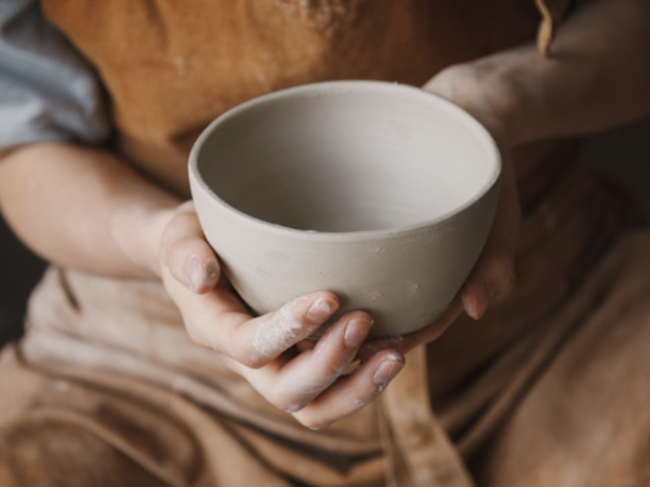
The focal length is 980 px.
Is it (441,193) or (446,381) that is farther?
(446,381)

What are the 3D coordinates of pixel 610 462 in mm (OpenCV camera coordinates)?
(197, 152, 667)

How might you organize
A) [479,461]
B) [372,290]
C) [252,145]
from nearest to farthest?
[372,290]
[252,145]
[479,461]

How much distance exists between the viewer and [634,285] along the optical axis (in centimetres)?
74

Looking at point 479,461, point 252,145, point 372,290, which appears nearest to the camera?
point 372,290

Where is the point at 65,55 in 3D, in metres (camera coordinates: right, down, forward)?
(-0.19, -0.14, 0.72)

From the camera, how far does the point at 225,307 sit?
528mm

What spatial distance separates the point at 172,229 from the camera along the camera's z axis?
0.55 m

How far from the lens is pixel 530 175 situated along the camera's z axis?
2.41 feet

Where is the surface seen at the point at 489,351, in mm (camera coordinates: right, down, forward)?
(124, 82, 734)

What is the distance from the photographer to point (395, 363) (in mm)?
489

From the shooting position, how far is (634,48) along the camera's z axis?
0.72 meters

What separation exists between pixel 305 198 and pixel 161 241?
115 mm

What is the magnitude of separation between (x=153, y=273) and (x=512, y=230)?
0.80 feet

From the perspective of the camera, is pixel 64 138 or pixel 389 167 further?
pixel 64 138

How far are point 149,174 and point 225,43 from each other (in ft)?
0.46

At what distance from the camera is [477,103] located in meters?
0.59

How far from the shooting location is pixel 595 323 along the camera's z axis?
2.40 feet

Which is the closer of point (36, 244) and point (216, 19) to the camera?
point (216, 19)

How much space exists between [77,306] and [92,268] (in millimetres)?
72

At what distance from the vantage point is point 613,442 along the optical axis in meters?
0.67

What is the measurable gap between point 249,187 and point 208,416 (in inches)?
7.7

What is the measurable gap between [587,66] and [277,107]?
0.79 feet
